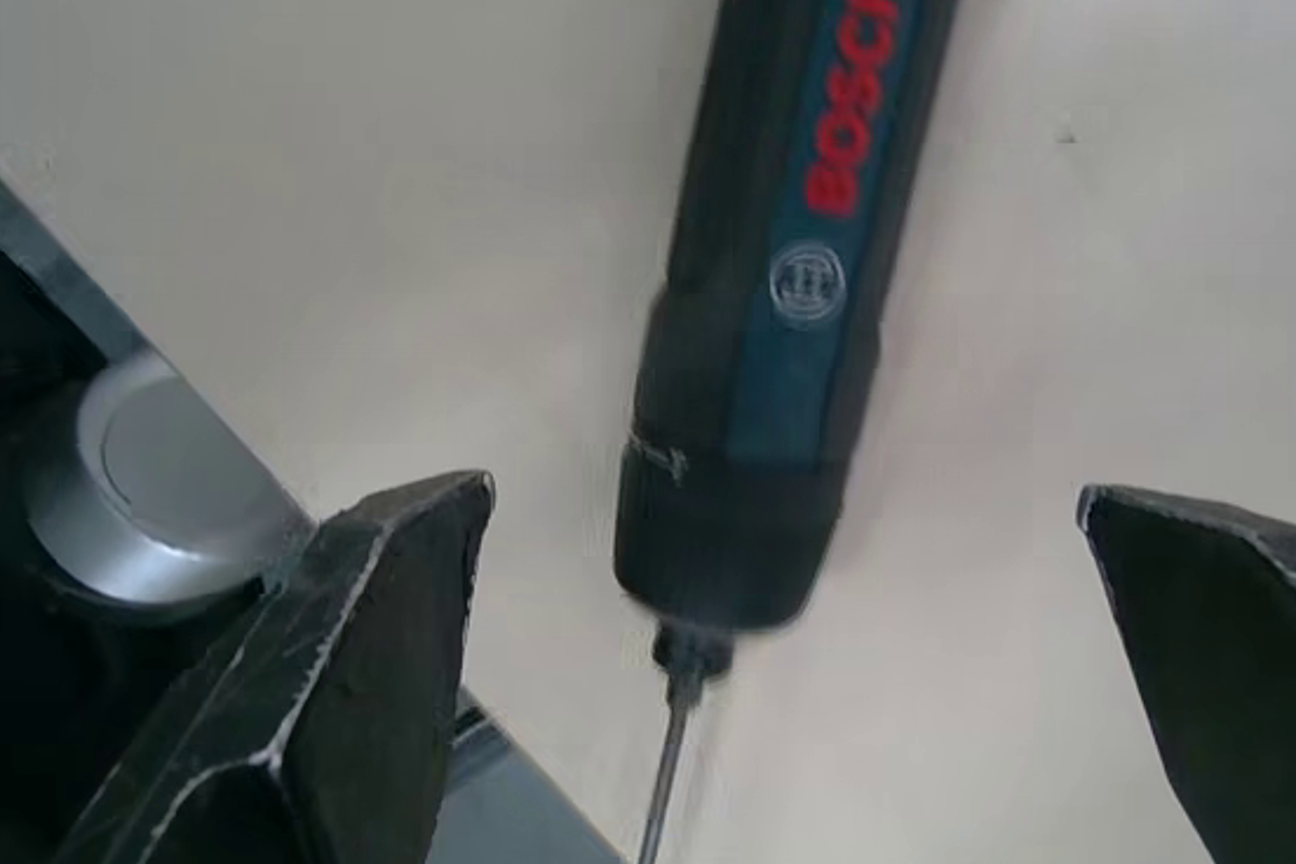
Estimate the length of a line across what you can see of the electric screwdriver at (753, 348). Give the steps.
Actual span ≈ 3.7 cm
Edge pixels: (649, 322), (872, 378)
Apparent span = √((872 − 649)² + (378 − 322)²) = 230 px
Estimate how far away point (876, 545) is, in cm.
17.2
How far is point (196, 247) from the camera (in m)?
0.172
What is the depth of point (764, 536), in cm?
14.7
